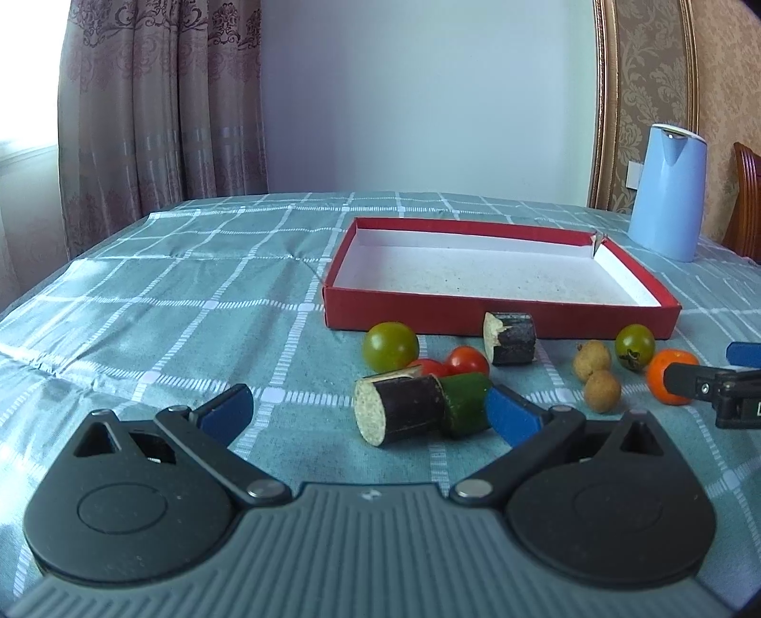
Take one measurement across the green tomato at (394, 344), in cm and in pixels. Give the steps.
True span ≈ 3.4 cm
Opposite edges: (362, 351), (418, 340)
Span in pixels = √((418 − 362)² + (351 − 340)²) = 57 px
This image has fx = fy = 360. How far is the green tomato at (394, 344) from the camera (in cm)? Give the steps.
Distance = focal length × true span / span in pixels = 360 × 3.4 / 57 = 21.5 cm
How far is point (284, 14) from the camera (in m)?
0.998
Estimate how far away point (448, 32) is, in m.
0.917
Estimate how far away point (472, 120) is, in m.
1.048
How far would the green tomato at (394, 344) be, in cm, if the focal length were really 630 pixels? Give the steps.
Distance = focal length × true span / span in pixels = 630 × 3.4 / 57 = 37.6 cm
